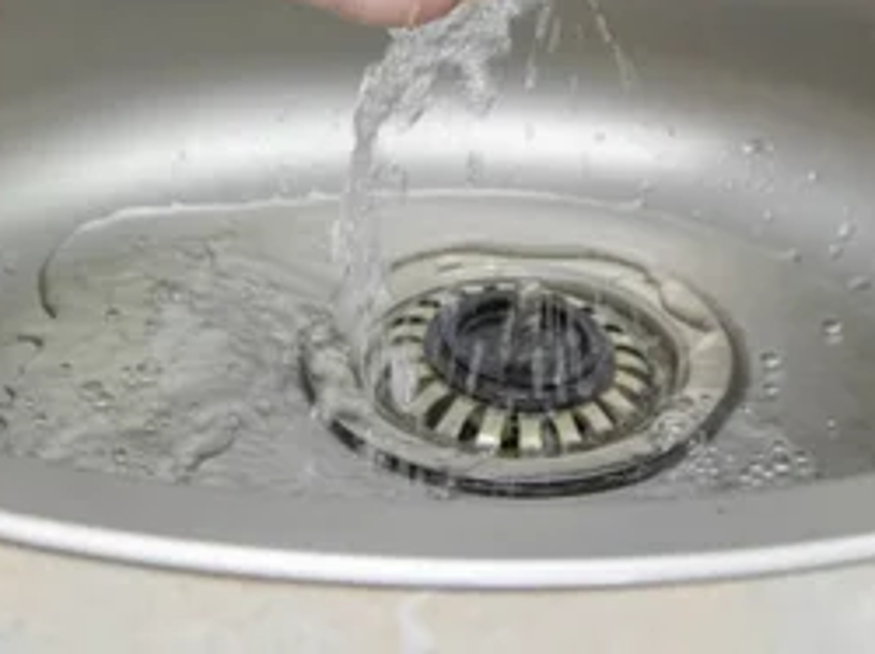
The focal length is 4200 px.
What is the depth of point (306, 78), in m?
1.22
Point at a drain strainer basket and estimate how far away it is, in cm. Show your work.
Position in the image: (530, 372)
Edges: (309, 382), (733, 365)
Span in pixels = √((733 - 309)² + (382 - 365)²) = 424 px
Real span ≈ 11.2 cm
Distance from the camera = focal length × real span / span in pixels = 4200 × 11.2 / 424 = 110.9 cm
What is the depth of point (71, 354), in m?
1.12
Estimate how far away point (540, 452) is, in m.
1.09
